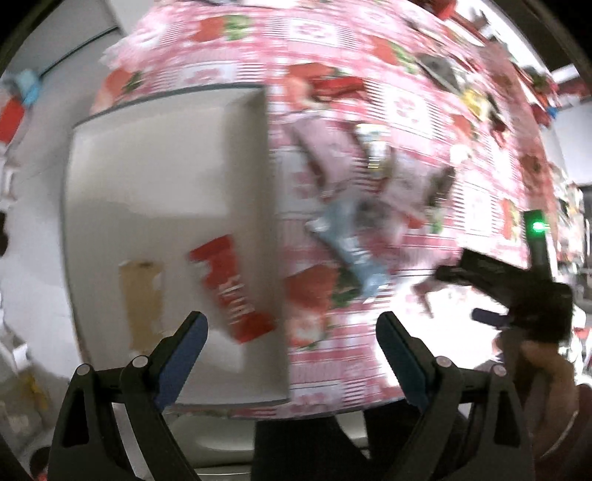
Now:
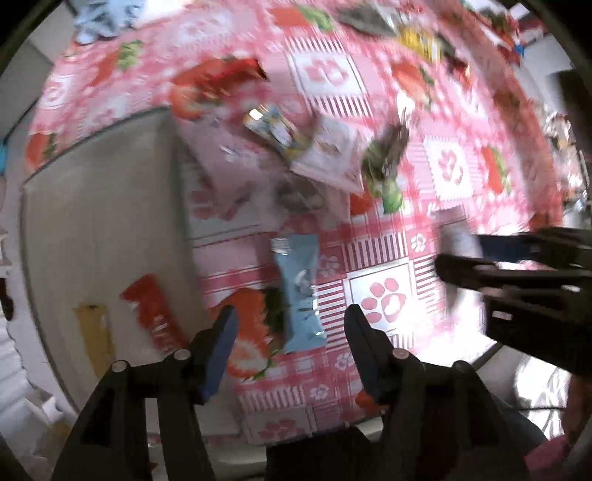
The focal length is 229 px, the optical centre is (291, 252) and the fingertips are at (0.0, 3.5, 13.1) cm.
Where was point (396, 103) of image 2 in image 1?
[450, 149]
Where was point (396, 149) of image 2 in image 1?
[446, 185]
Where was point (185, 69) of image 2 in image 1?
[296, 63]
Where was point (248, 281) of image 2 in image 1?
[326, 259]
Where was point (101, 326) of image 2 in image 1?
[154, 285]
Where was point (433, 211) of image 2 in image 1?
[460, 239]
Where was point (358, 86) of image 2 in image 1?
[427, 128]
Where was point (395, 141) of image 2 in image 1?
[446, 179]
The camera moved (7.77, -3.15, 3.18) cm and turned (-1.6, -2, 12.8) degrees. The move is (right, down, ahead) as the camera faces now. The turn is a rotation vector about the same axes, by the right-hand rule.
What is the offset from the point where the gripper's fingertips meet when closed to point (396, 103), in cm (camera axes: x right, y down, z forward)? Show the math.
Match in image 1: (450, 149)
Lens distortion: too large to triangulate
Depth by eye: about 19.9 cm
Right of the camera: about 12.0 cm
Down from the camera: about -17.0 cm
Offset = (right, down, depth) - fingertips = (12.0, -17.0, 19.9) - (0.0, 3.5, 13.1) = (12.0, -20.5, 6.8) cm
Between the fingers? no
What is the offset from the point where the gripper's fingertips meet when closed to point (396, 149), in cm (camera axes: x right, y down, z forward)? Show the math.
Match in image 1: (446, 185)
Lens distortion: too large to triangulate
Depth by eye: about 20.0 cm
Right of the camera: about 10.8 cm
Down from the camera: about -10.6 cm
Offset = (right, down, depth) - fingertips = (10.8, -10.6, 20.0) - (0.0, 3.5, 13.1) = (10.8, -14.1, 6.9) cm
Between the fingers? no
